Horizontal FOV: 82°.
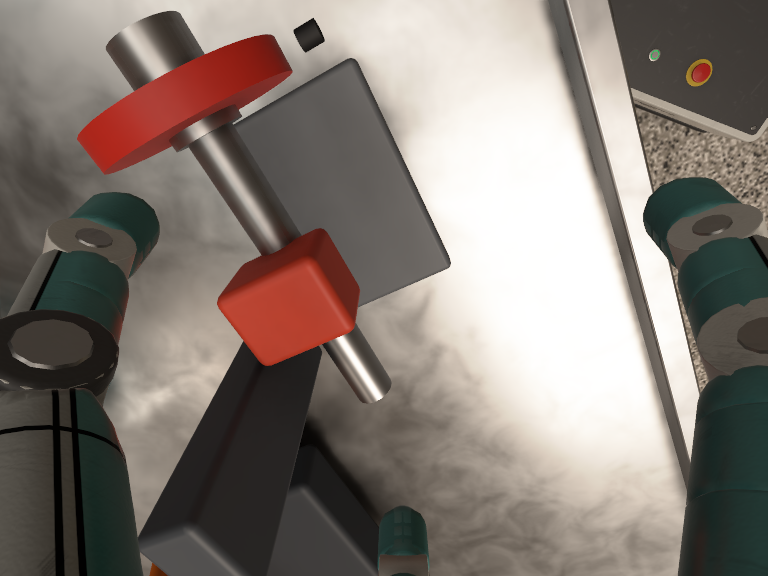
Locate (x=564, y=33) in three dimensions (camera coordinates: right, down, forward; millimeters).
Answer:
(125, -177, 307)

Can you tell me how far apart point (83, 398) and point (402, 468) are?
1.691 feet

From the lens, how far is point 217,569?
0.551ft

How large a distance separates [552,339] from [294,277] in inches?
12.84

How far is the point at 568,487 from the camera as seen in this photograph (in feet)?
1.777

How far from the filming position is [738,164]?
3.854 ft

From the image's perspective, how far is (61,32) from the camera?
1.078ft

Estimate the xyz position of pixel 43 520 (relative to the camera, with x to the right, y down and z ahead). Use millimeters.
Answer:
(-38, 26, 49)

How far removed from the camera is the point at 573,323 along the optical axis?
0.434 metres

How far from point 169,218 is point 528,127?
0.316 meters

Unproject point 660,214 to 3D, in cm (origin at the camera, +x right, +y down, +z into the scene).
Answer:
(6.5, -1.7, 10.4)

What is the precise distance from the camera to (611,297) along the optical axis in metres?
0.420

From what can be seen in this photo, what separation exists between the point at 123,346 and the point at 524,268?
0.411 metres

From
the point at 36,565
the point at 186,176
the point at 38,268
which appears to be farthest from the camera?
the point at 186,176

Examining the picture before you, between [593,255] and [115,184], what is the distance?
16.75 inches

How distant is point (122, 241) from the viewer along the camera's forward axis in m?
0.097

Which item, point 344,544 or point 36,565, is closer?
point 36,565

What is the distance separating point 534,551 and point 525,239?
0.457 m

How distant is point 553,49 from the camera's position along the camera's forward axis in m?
0.327

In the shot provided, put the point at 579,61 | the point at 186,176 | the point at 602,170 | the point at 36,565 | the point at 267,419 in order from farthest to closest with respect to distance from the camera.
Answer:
the point at 186,176 → the point at 602,170 → the point at 579,61 → the point at 267,419 → the point at 36,565

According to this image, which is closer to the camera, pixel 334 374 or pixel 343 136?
pixel 343 136

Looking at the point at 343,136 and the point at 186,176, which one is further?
the point at 186,176

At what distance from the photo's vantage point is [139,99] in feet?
0.533
